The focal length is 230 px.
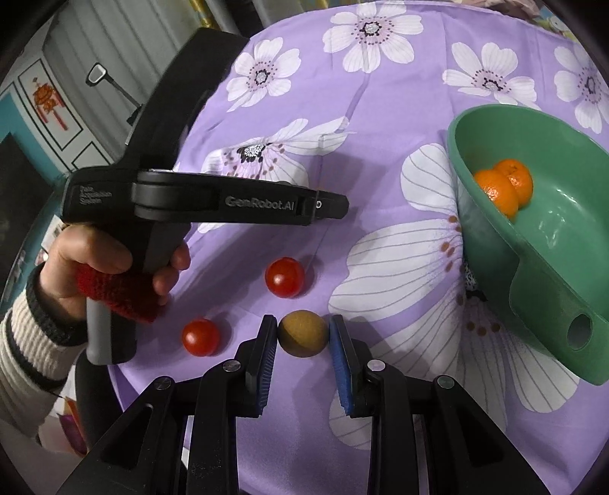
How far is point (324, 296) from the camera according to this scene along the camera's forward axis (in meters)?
0.159

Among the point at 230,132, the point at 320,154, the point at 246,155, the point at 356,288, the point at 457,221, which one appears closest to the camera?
the point at 457,221

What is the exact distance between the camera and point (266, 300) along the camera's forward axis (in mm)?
172

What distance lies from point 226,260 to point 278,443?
16.3 cm

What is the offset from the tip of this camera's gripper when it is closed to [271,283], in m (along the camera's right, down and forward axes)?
(-0.023, -0.021, 0.028)

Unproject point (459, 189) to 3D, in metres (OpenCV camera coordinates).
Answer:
(0.101, -0.046, 0.122)

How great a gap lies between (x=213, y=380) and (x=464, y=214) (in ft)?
0.483

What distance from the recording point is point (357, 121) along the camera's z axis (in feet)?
0.934

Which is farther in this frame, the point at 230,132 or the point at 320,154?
the point at 230,132

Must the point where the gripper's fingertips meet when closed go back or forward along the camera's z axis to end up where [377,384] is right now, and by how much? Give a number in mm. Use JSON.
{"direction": "back", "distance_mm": 58}

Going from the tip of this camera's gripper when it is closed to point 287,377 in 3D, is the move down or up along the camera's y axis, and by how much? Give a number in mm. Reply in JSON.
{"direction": "down", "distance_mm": 34}

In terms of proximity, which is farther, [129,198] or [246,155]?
[246,155]

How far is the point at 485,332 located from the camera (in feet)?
0.343

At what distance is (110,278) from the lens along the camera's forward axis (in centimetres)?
9.3

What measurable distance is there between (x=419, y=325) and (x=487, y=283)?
0.045 metres

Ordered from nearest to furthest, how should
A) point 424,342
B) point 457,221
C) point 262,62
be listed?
point 424,342 < point 457,221 < point 262,62

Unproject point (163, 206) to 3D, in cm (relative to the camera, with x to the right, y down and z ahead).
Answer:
(-5.0, -2.0, 7.3)

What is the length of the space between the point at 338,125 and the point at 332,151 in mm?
107

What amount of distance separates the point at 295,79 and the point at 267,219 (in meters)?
0.580

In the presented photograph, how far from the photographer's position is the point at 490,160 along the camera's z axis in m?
0.139

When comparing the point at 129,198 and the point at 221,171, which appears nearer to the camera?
the point at 129,198

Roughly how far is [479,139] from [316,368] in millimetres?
206

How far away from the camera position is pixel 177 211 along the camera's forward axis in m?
0.076

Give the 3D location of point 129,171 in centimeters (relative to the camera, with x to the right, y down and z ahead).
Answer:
(-6.9, -3.6, 6.9)

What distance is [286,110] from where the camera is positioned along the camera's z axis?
39.7 cm

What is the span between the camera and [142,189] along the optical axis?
0.070 m

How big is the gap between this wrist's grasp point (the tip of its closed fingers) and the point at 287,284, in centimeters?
3.4
